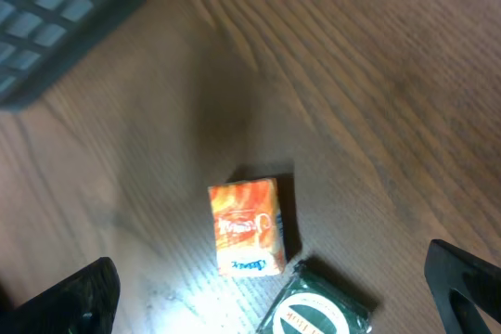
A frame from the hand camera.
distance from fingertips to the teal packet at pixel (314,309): 15 cm
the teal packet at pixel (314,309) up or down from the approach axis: down
